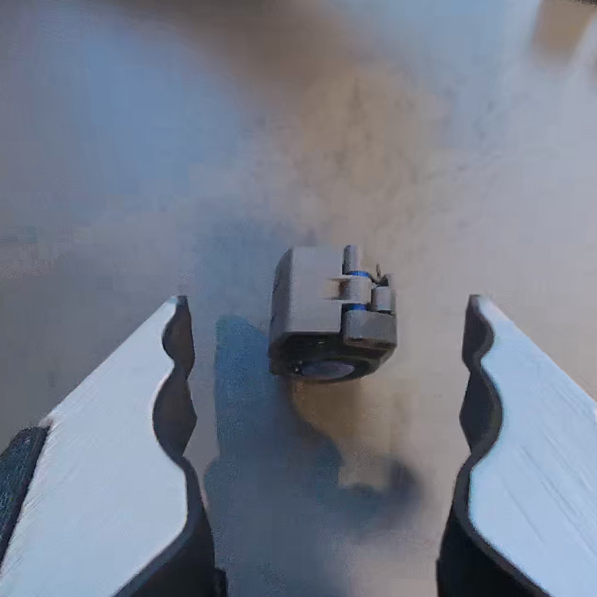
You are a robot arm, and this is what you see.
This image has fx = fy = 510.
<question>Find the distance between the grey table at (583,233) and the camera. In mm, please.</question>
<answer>Maybe 183 millimeters.</answer>
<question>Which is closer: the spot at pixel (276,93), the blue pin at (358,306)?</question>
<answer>The blue pin at (358,306) is in front.</answer>
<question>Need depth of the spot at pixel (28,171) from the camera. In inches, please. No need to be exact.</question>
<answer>About 9 inches.</answer>
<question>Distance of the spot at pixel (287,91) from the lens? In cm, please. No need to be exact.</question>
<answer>Around 22 centimeters.</answer>
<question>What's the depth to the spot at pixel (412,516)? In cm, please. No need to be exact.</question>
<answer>I'd estimate 15 centimeters.</answer>
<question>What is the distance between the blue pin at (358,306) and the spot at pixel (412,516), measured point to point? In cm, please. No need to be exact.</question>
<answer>Roughly 7 centimeters.</answer>
